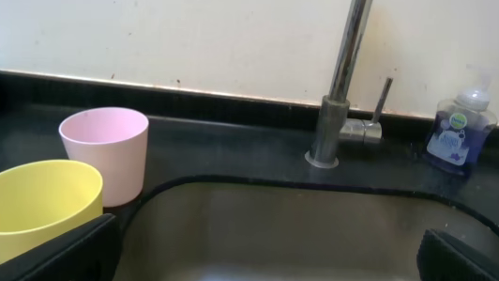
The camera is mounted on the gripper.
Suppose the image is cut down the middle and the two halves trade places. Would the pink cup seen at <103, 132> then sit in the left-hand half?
no

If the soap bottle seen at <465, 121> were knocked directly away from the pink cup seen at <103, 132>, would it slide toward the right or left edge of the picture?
right

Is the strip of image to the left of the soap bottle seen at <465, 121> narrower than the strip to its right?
no

